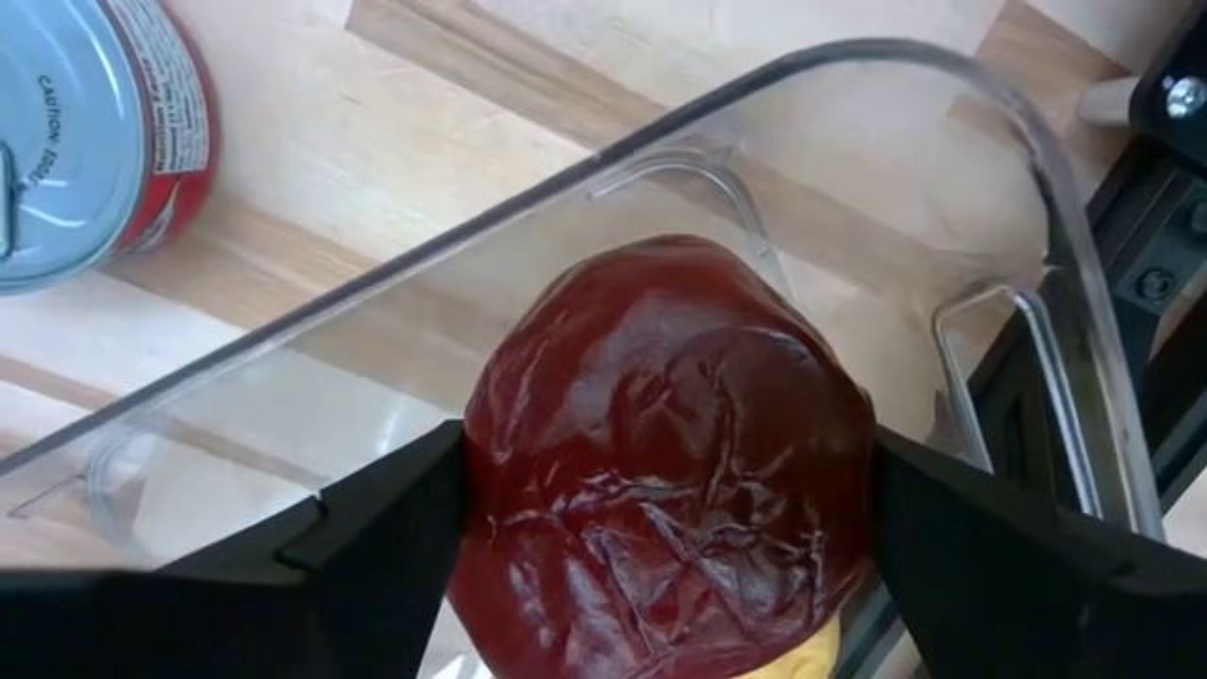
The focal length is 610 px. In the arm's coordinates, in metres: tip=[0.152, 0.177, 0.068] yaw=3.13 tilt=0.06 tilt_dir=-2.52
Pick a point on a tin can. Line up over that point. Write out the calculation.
Tin can: pixel (95, 131)
Going straight down, the gripper lands at: (664, 446)
Error right in the picture ≈ -0.121 m
Error up in the picture ≈ 0.054 m
Picture right, in the arm's axes = (cos(yaw), sin(yaw)) = (cos(3.13), sin(3.13)) = (-1.000, 0.012)
Picture up, in the arm's axes = (-sin(yaw), cos(yaw)) = (-0.012, -1.000)
Move = error right × picture right + error up × picture up = -0.121 × (-1.000, 0.012) + 0.054 × (-0.012, -1.000) = (0.120, -0.055) m
Target = tip + move = (0.152, 0.177) + (0.120, -0.055) = (0.272, 0.122) m
Length of the move = √(0.120² + (-0.055)²) = 0.132 m
Lined up to begin with (within 0.02 m)? 0.132 ≥ 0.02, so no
